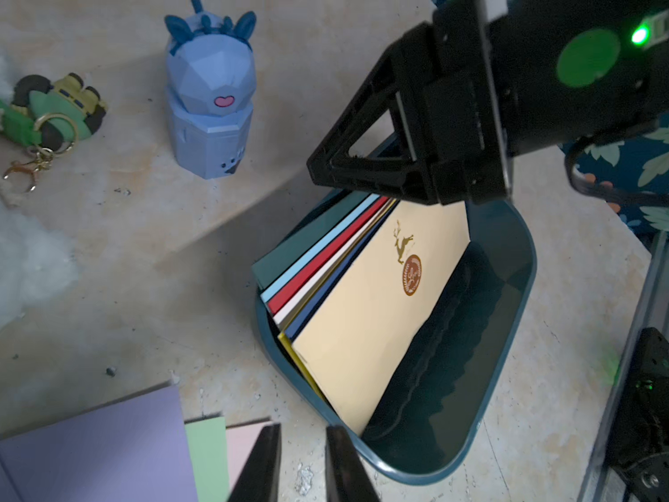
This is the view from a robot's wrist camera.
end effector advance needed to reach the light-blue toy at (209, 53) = 6.0 inches.
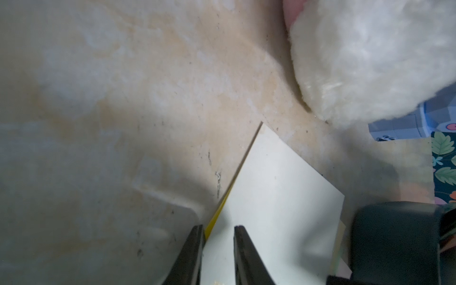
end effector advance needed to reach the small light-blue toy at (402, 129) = 5.7 inches.
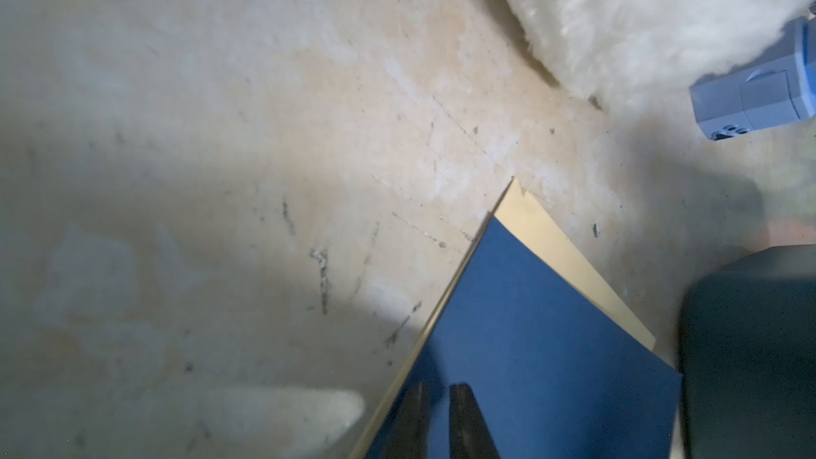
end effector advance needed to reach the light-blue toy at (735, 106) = 6.5 inches.
